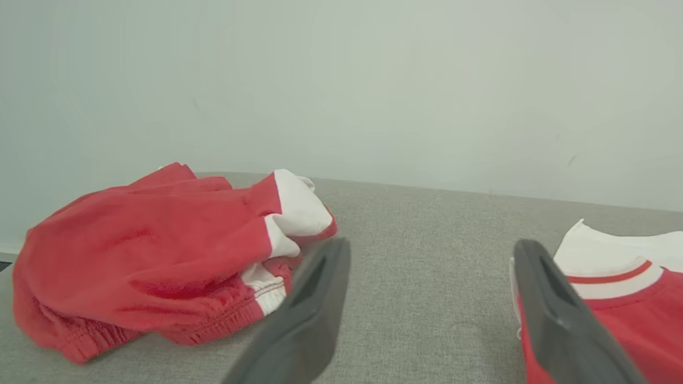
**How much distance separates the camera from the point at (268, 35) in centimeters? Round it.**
It's roughly 62cm from the lens.

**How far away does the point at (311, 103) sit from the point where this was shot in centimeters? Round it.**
I'd estimate 65cm.

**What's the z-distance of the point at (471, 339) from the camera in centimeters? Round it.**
Depth: 24cm.

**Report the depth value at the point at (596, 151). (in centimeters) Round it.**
The depth is 59cm.

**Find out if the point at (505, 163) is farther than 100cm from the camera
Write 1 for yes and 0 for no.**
0

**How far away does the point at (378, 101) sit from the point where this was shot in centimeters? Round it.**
It's about 63cm away.

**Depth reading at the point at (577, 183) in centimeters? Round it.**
Close to 62cm.

